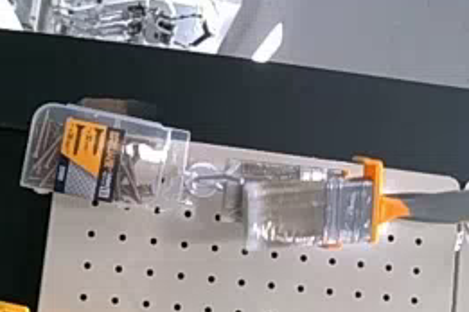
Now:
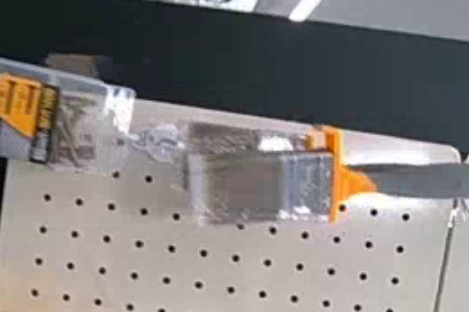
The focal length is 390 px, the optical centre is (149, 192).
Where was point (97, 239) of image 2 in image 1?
[141, 273]
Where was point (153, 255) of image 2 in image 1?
[194, 286]
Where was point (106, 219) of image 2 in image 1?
[149, 253]
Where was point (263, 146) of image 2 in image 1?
[304, 178]
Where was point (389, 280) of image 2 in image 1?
[409, 300]
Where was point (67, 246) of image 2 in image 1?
[111, 281]
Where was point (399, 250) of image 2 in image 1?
[416, 271]
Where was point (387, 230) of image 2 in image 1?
[403, 254]
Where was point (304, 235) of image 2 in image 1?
[332, 261]
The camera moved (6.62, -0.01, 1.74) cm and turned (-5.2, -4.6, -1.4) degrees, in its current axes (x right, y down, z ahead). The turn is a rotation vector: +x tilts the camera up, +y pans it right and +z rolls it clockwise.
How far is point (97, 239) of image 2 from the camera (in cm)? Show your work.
In image 1: (141, 273)
Lens distortion: small
With the camera's turn undone = (141, 273) rotated by (5.2, 4.6, 1.4) degrees = (171, 237)
Shift in x = 171 − 97 = 74 px
Pixels from centre = 171 − 149 = 22 px
Depth = (focal length × move right − pixels from centre × move ahead) ÷ shift = (390 × 6.62 − 22 × 1.74) ÷ 74 = (2581.8 − 38.28) ÷ 74 = 2543.52 ÷ 74 = 34.4 cm
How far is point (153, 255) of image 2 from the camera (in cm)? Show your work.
In image 1: (194, 286)
Lens distortion: small
With the camera's turn undone = (194, 286) rotated by (5.2, 4.6, 1.4) degrees = (223, 252)
Shift in x = 223 − 153 = 70 px
Pixels from centre = 223 − 149 = 74 px
Depth = (focal length × move right − pixels from centre × move ahead) ÷ shift = (390 × 6.62 − 74 × 1.74) ÷ 70 = (2581.8 − 128.76) ÷ 70 = 2453.04 ÷ 70 = 35.0 cm
